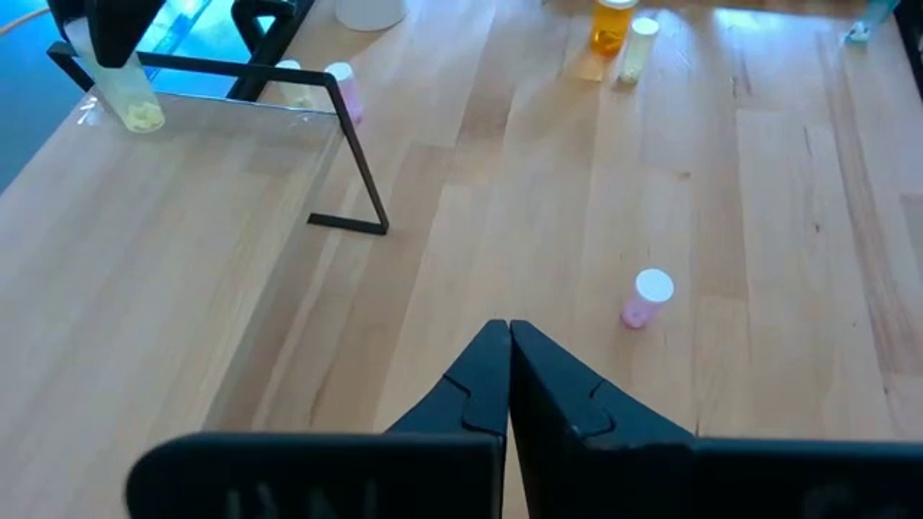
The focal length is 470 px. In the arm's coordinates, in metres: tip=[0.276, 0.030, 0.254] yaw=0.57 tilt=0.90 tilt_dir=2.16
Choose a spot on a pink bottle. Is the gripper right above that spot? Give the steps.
Pink bottle: pixel (652, 294)
Spot straight below the gripper: (492, 481)
Gap right in the picture ~ 0.116 m
Gap up in the picture ~ 0.112 m
Picture right, in the arm's axes = (cos(yaw), sin(yaw)) = (cos(0.57), sin(0.57)) = (0.842, 0.540)
Picture up, in the arm's axes = (-sin(yaw), cos(yaw)) = (-0.540, 0.842)
Move = gap right * picture right + gap up * picture up = 0.116 * (0.842, 0.540) + 0.112 * (-0.540, 0.842) = (0.037, 0.157) m
Target = tip + move = (0.276, 0.030) + (0.037, 0.157) = (0.313, 0.187) m
Length of the move = sqrt(0.037**2 + 0.157**2) = 0.161 m
Lined up (within 0.02 m)? 0.161 >= 0.02, so no
